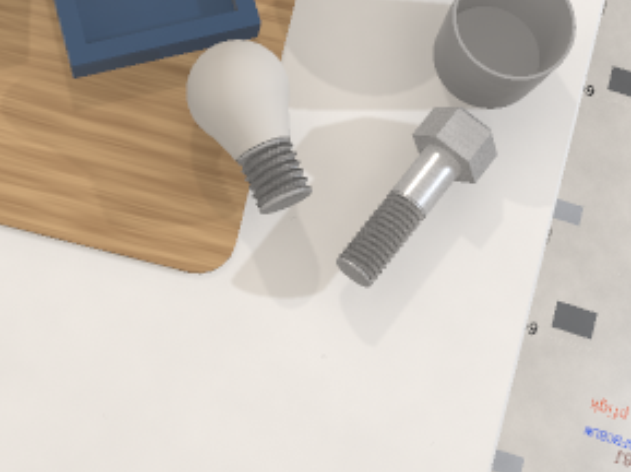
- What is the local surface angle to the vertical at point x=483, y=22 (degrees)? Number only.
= 90
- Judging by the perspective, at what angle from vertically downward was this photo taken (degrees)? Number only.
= 16
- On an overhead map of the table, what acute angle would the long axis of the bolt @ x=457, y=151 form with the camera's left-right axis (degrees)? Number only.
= 52
